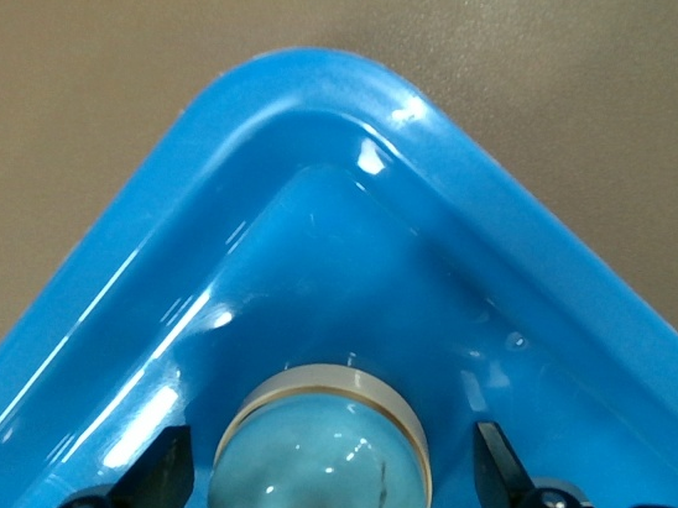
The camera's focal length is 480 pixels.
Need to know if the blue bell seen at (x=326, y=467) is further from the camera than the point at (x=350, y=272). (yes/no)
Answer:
no
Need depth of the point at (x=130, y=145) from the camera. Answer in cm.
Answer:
That's 14.6 cm.
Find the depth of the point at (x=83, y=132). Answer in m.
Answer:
About 0.147 m from the camera.
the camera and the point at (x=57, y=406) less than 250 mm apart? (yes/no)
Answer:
yes
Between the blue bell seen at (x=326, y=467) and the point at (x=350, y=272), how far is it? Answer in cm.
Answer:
5.3 cm or so.
